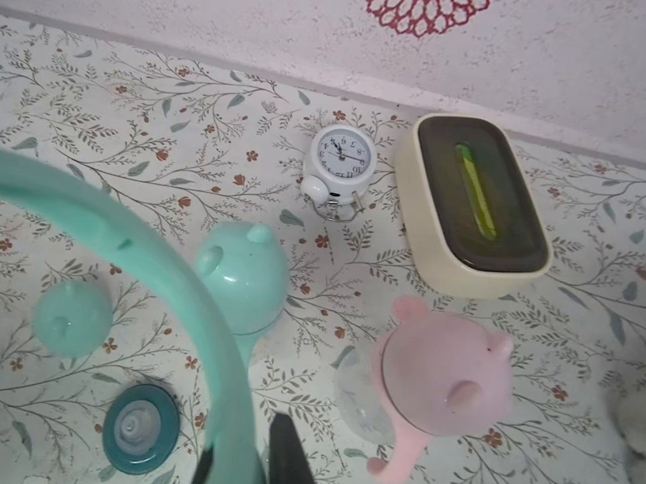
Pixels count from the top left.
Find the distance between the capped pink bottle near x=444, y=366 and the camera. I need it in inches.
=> 9.2
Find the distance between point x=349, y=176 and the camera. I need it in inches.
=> 18.2
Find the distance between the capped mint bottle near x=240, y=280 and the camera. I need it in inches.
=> 8.8
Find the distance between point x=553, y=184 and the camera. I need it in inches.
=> 22.8
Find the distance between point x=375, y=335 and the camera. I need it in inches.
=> 16.5
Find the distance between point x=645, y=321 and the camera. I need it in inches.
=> 20.1
